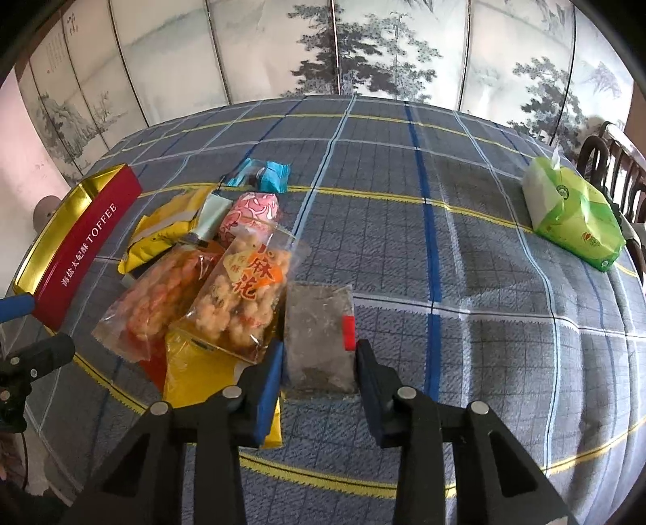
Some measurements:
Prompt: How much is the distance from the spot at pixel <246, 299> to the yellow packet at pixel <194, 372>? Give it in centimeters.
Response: The spot at pixel <246, 299> and the yellow packet at pixel <194, 372> sit about 4.8 centimeters from each other.

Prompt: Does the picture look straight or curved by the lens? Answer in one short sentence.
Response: The picture looks curved, with a strong wide-angle bend.

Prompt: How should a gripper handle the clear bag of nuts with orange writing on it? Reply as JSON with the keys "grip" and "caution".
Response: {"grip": "gently pinch a loose edge of the bag", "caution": "avoid squeezing hard, as the bag could tear or its contents could be crushed"}

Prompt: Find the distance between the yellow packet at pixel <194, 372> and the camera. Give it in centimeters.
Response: In this image, the depth of the yellow packet at pixel <194, 372> is roughly 11.0 centimeters.

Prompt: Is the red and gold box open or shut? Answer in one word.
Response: Open

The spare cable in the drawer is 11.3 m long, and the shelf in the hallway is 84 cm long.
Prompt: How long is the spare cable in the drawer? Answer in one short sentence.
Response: The spare cable is 11.3 m long.

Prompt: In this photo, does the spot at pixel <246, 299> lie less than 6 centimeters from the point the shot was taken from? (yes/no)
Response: No

